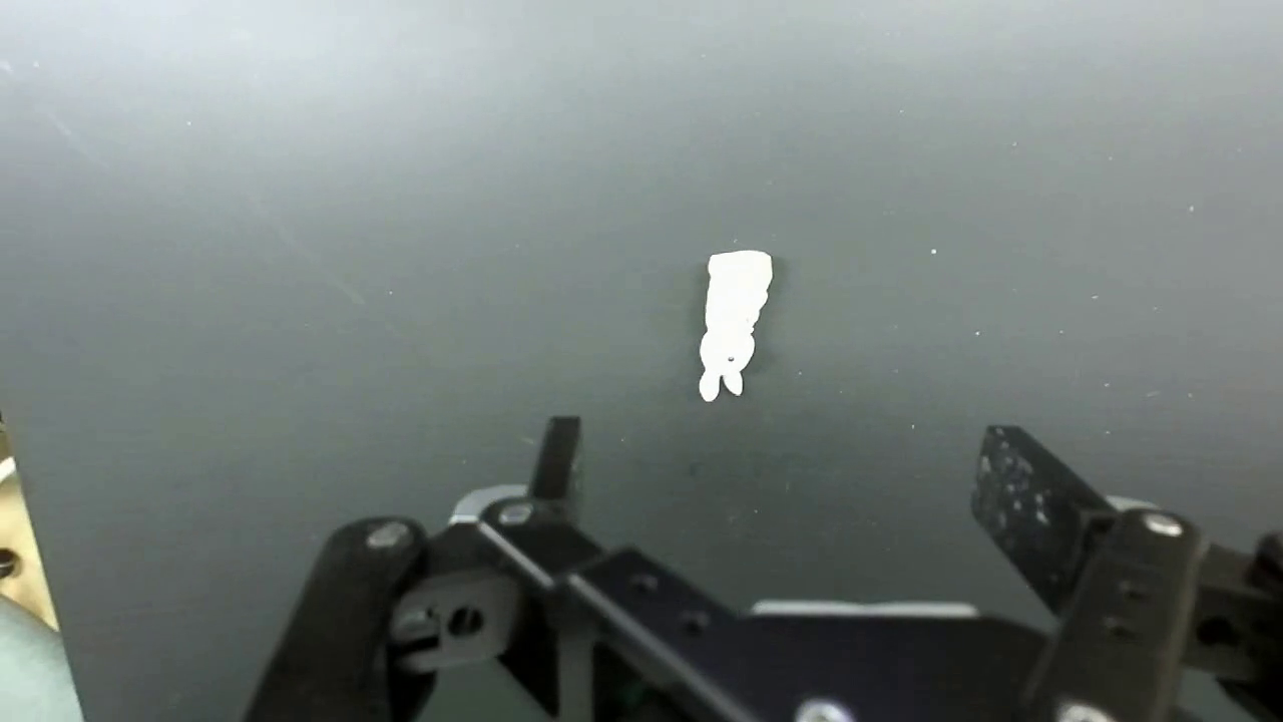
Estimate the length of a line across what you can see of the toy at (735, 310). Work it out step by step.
True size ≈ 9.4 cm
Endpoints: (728, 390), (742, 250)
Size in pixels = √((742 - 728)² + (390 - 250)²) = 141 px
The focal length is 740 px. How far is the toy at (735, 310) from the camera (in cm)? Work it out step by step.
Distance from the camera = focal length × true size / size in pixels = 740 × 9.4 / 141 = 49.3 cm
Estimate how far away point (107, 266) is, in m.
0.536
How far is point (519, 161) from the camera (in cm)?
47.5
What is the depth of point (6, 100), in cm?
51.2
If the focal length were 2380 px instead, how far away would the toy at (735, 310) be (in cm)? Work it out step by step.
Distance from the camera = focal length × true size / size in pixels = 2380 × 9.4 / 141 = 158.7 cm
